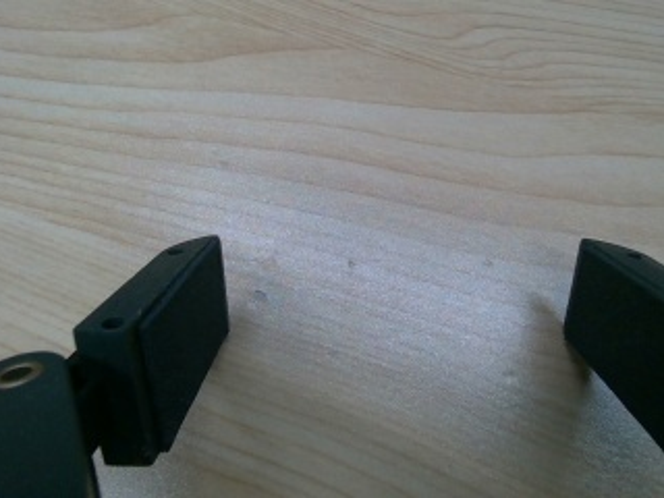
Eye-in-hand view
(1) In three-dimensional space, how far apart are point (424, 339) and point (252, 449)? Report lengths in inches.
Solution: 1.6 inches
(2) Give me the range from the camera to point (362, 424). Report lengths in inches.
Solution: 3.6 inches
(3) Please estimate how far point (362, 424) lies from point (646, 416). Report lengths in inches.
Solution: 2.0 inches
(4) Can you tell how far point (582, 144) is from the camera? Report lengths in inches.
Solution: 4.8 inches
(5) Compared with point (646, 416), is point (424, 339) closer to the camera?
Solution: No
